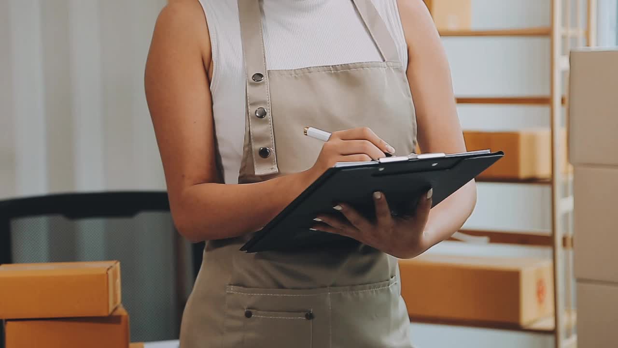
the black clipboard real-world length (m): 0.32
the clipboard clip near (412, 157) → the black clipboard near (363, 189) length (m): 0.08
